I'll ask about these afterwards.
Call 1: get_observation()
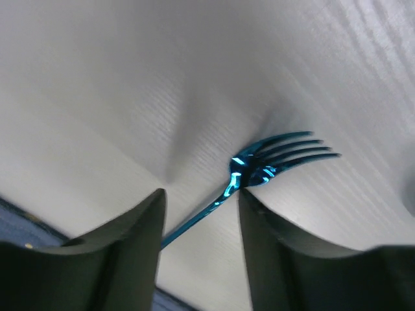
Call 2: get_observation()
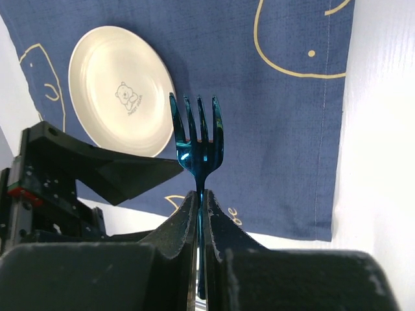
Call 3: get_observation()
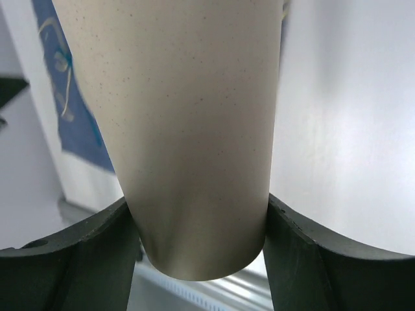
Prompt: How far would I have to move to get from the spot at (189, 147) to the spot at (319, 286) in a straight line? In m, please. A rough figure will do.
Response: 0.05 m.

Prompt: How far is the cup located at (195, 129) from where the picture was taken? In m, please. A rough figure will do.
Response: 0.08 m.

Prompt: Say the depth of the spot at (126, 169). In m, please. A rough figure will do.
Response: 0.09 m.

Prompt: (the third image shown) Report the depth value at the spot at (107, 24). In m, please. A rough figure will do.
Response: 0.07 m.

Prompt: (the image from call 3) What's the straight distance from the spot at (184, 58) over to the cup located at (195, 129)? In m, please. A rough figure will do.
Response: 0.02 m.

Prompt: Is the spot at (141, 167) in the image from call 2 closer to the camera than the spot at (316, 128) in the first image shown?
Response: No.

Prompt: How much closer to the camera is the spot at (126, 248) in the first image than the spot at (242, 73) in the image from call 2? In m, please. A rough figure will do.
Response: 0.24 m.

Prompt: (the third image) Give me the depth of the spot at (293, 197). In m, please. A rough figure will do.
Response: 0.34 m.

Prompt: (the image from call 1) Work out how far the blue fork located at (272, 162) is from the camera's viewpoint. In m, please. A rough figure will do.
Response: 0.13 m.

